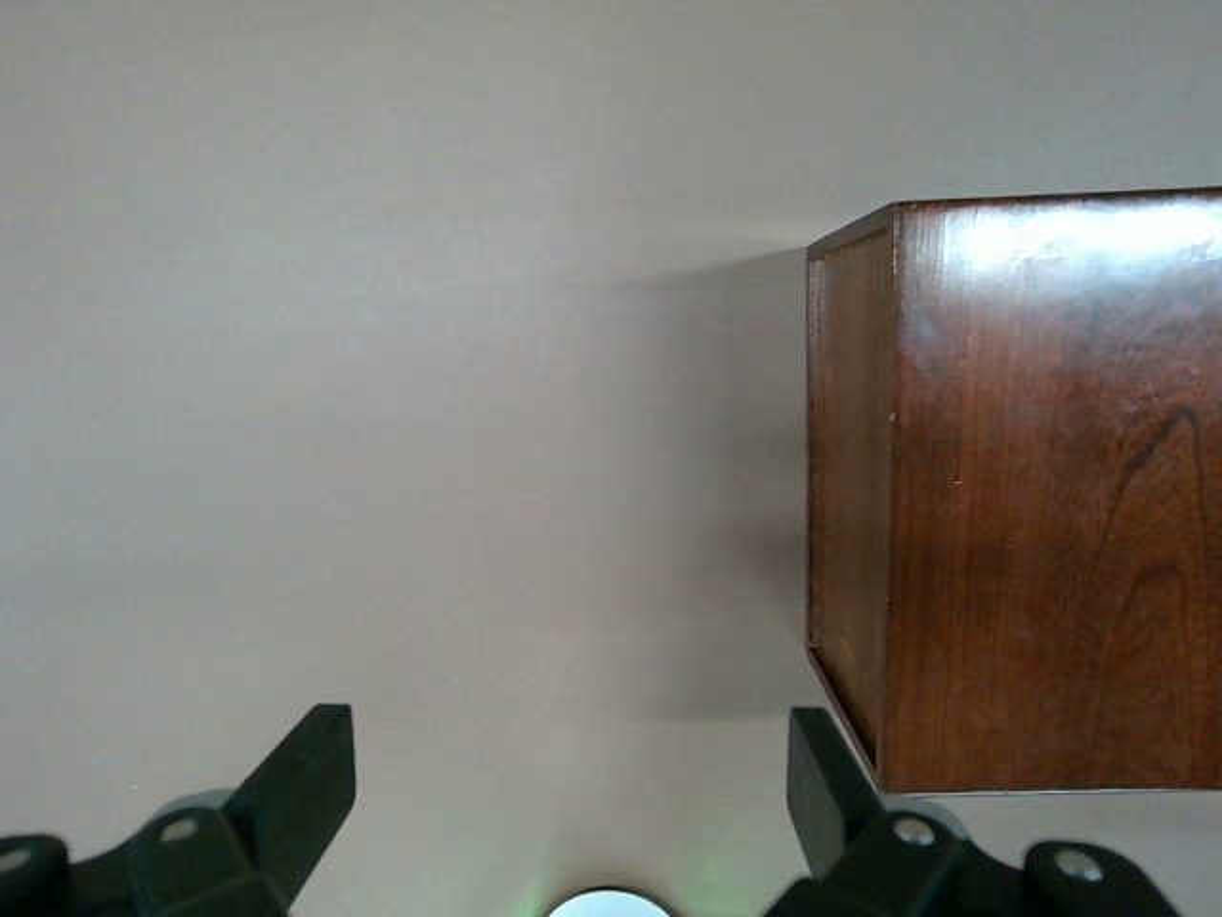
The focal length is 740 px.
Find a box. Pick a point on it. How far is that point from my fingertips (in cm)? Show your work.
Where the fingertips would meet: at (570, 746), depth ≈ 16.4 cm
Box: at (1011, 497), depth ≈ 40.7 cm
Forward = object depth - fingertip depth = 40.7 - 16.4 = 24.3 cm
Right of the fingertips ≈ 22.8 cm
Down from the fingertips ≈ -4.5 cm
Distance = sqrt(forward^2 + right^2 + down^2) = sqrt(24.3^2 + 22.8^2 + (-4.5)^2) = 33.6 cm
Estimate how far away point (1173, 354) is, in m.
0.392
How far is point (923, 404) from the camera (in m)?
0.400
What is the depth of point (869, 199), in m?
0.583
